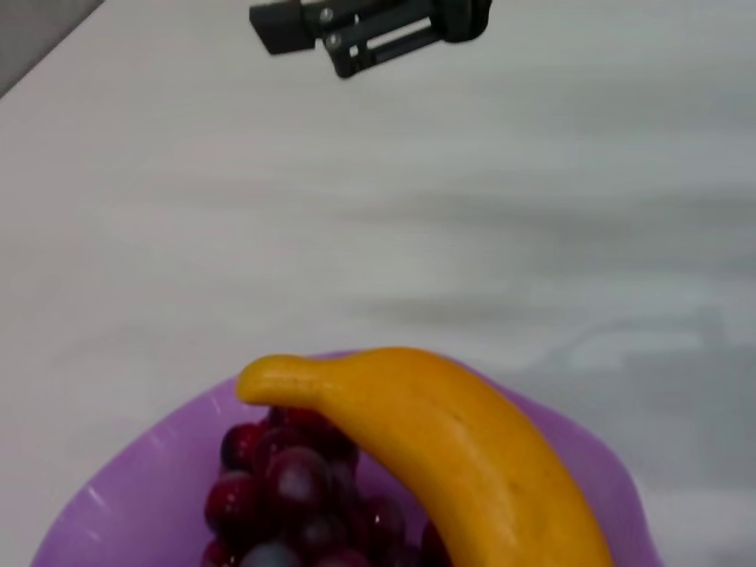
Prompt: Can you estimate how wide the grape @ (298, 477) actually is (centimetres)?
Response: 1.8

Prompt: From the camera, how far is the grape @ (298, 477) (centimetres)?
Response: 20.2

